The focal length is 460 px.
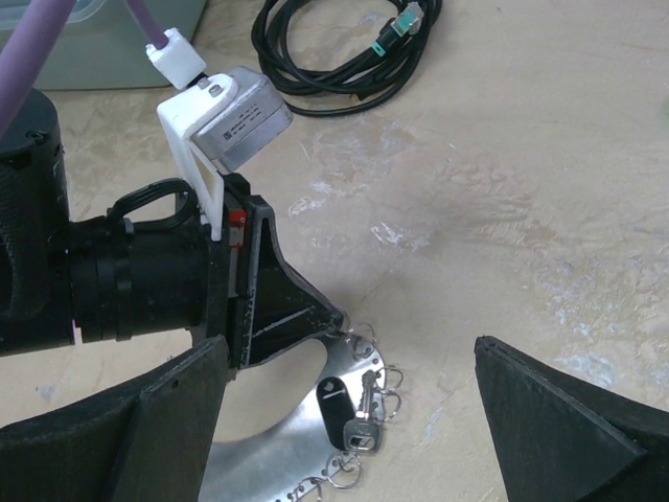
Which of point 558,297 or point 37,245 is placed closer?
point 37,245

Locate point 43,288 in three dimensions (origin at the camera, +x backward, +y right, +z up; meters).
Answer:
(-0.187, -0.117, -0.015)

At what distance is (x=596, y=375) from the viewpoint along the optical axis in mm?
259

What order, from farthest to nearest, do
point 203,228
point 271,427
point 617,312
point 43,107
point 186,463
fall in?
point 271,427, point 617,312, point 203,228, point 43,107, point 186,463

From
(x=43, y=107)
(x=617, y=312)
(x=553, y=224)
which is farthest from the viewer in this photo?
(x=553, y=224)

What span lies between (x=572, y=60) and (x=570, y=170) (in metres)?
0.092

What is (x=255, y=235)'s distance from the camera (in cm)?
22.5

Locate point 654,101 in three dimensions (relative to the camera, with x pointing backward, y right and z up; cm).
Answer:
(-29.8, 22.0, 10.2)

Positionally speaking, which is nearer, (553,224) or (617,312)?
(617,312)

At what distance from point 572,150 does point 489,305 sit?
0.410 feet

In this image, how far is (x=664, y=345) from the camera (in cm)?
25.2

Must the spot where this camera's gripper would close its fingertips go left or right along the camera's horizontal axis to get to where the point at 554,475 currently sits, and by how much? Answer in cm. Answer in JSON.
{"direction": "right", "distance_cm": 3.9}

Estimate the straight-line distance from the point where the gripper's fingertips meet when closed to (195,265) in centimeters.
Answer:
10.5

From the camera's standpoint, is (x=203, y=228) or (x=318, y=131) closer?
(x=203, y=228)

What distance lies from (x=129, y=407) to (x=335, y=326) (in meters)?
0.226

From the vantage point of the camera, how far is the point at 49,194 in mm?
170

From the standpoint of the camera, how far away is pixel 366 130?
374mm

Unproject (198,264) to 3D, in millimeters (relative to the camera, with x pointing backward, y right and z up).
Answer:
(-221, -65, -6)

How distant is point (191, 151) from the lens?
0.190 meters

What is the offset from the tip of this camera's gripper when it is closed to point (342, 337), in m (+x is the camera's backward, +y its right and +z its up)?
(-0.176, 0.000, -0.033)

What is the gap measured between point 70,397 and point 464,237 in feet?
1.153

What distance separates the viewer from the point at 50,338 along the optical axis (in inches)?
8.08

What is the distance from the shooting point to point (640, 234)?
27.5 centimetres

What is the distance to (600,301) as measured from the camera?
0.890ft

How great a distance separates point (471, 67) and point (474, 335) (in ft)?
0.698

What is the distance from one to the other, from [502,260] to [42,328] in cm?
26.1

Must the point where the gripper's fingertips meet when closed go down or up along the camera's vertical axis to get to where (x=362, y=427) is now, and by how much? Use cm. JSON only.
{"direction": "down", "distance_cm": 8.7}
